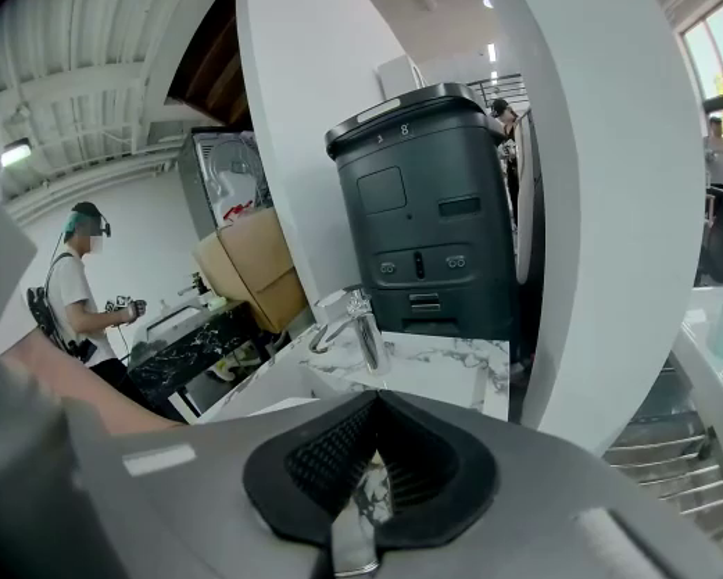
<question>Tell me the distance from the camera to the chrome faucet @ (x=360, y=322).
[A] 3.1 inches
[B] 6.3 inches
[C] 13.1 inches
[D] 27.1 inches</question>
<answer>C</answer>
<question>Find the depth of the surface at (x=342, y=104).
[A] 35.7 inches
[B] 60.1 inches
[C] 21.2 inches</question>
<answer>A</answer>
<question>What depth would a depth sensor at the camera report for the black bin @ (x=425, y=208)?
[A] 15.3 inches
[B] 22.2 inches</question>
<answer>B</answer>
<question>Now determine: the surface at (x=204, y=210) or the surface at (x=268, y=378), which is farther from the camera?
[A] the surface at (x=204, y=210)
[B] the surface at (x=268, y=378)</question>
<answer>A</answer>
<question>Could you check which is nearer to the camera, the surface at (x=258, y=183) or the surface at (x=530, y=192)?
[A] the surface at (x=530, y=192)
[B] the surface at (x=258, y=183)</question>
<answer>A</answer>
